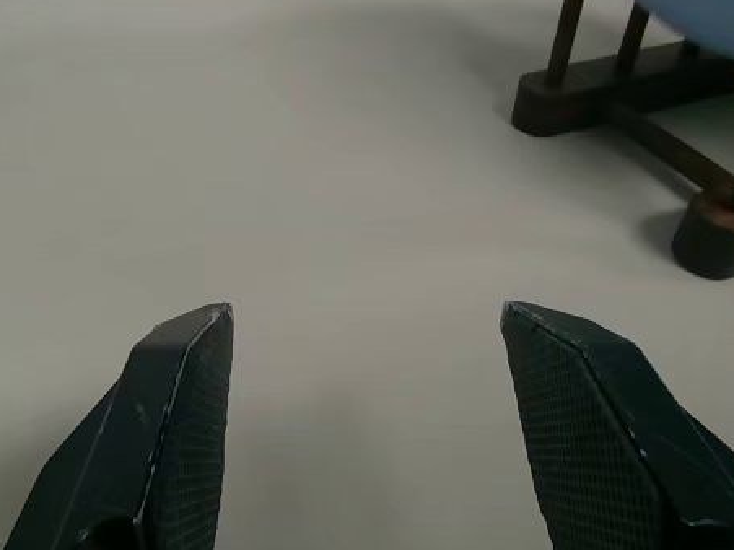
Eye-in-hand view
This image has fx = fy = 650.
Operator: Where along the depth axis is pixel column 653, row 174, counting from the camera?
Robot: Depth: 24.9 centimetres.
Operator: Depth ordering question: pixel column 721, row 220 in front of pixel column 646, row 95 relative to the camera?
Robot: Yes
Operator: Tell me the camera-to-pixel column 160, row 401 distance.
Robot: About 6.8 centimetres from the camera.
